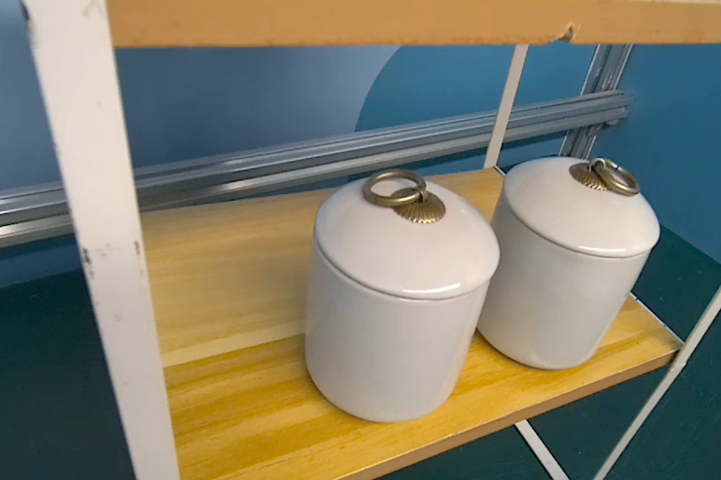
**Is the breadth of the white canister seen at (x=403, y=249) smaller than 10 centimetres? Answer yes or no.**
yes

